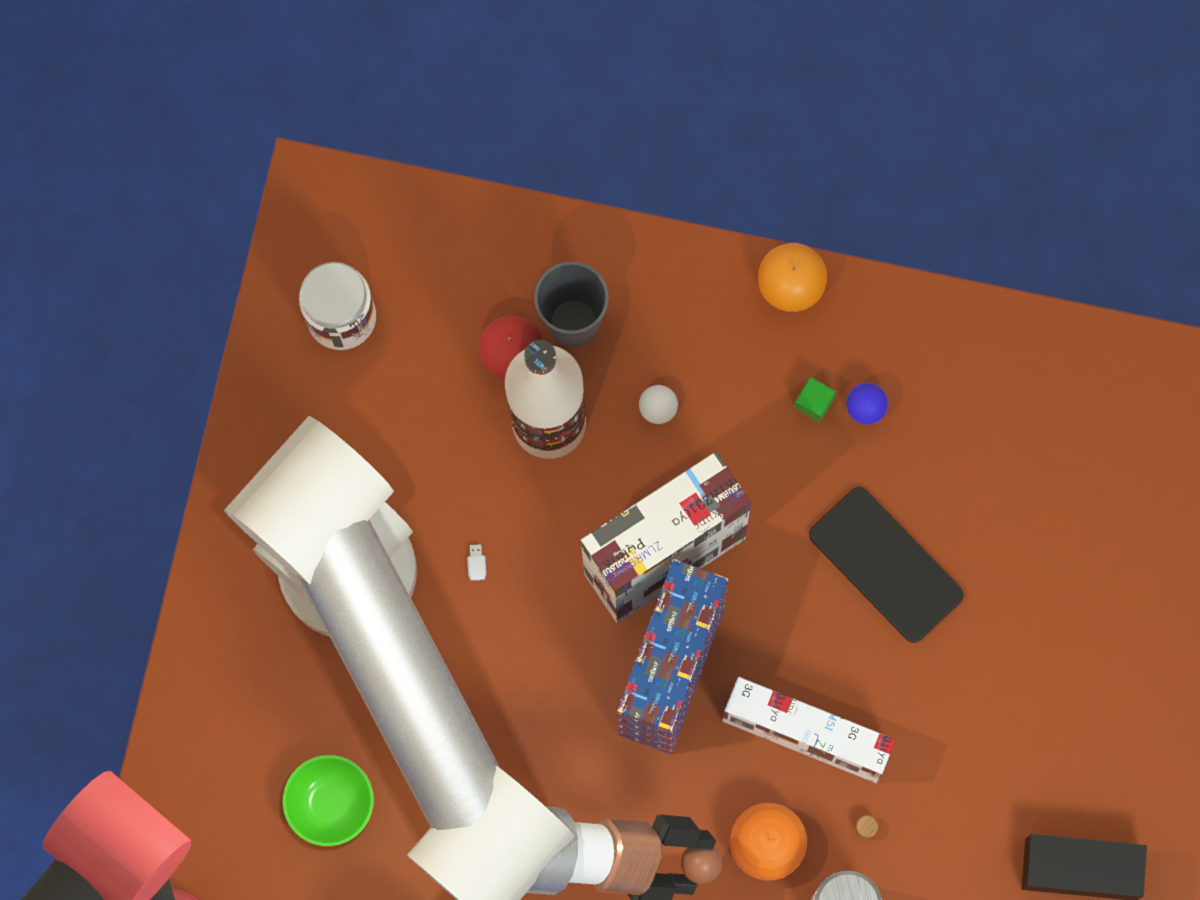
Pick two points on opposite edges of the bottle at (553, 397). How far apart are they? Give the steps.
True span ≈ 7.3 cm
Endpoints: (508, 402), (583, 395)
Apparent span = √((583 - 508)² + (402 - 395)²) = 75 px
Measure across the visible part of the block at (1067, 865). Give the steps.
True span ≈ 11.9 cm
Endpoints: (1023, 861), (1144, 873)
Apparent span = √((1144 - 1023)² + (873 - 861)²) = 122 px
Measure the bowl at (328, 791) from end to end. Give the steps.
True span ≈ 9.0 cm
Endpoints: (328, 755), (328, 845)
Apparent span = 845 - 755 = 90 px
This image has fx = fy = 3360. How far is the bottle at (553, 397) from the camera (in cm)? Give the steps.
Depth = focal length · true span / apparent span = 3360 · 7.3 / 75 = 327.0 cm
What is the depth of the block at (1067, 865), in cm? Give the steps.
Depth = focal length · true span / apparent span = 3360 · 11.9 / 122 = 327.7 cm
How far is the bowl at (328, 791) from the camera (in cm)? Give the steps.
Depth = focal length · true span / apparent span = 3360 · 9.0 / 90 = 336.0 cm
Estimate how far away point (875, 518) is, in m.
3.427
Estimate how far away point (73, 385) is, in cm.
431.2
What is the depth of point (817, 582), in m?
3.423
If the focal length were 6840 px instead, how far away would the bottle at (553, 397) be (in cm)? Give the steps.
Depth = focal length · true span / apparent span = 6840 · 7.3 / 75 = 665.8 cm
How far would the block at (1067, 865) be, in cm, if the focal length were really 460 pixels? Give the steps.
Depth = focal length · true span / apparent span = 460 · 11.9 / 122 = 44.9 cm
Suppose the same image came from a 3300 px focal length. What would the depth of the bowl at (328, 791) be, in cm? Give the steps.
Depth = focal length · true span / apparent span = 3300 · 9.0 / 90 = 330.0 cm
